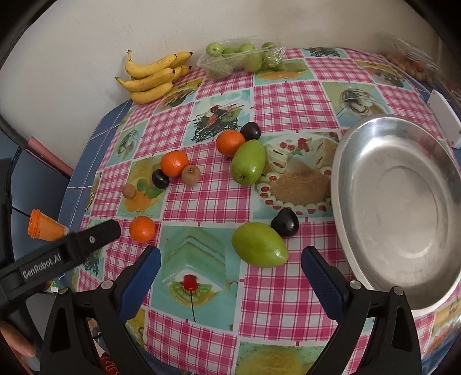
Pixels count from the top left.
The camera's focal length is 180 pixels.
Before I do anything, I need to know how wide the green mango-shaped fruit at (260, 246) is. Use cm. ~4.8 cm
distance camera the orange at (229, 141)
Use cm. ~20.2 cm
